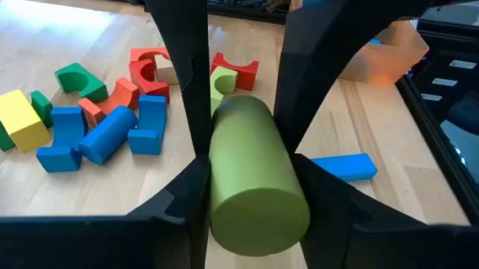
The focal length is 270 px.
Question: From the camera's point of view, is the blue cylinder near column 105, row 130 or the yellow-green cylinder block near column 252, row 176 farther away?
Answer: the blue cylinder

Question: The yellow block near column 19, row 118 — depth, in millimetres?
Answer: ~266 mm

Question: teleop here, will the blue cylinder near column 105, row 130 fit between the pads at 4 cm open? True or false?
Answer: true

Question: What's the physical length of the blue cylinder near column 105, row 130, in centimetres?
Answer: ~6.4 cm

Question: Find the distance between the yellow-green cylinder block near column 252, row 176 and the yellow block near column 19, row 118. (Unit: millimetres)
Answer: ~280 mm

